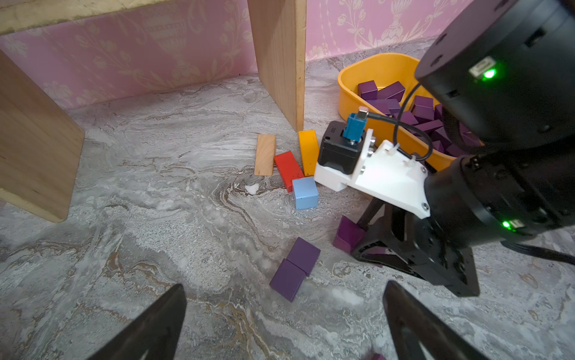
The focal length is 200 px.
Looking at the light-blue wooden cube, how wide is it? About 0.031 m
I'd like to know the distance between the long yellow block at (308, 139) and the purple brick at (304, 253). About 0.176 m
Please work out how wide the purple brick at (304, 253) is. About 0.030 m
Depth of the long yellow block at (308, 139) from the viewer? About 0.338 m
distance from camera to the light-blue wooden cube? About 0.260 m
